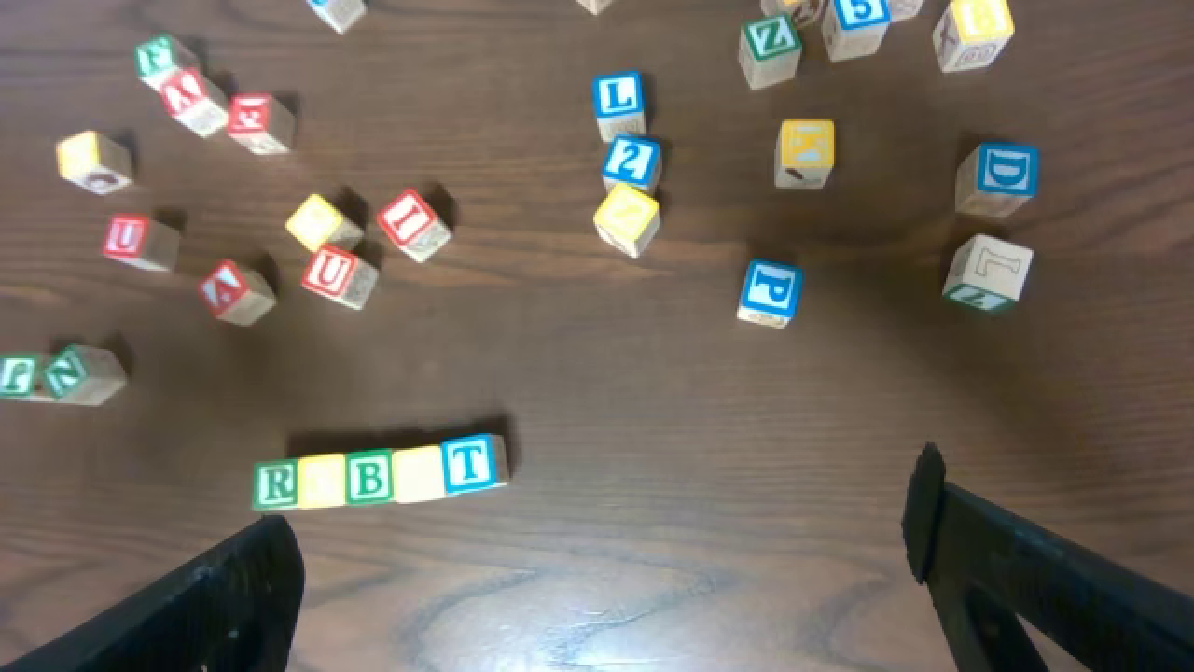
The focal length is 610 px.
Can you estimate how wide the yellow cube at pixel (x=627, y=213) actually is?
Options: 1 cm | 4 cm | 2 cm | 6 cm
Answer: 4 cm
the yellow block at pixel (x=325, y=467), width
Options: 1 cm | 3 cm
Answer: 3 cm
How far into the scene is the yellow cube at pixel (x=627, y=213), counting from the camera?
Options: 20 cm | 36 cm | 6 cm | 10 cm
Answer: 36 cm
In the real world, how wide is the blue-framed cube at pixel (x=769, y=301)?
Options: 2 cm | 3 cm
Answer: 3 cm
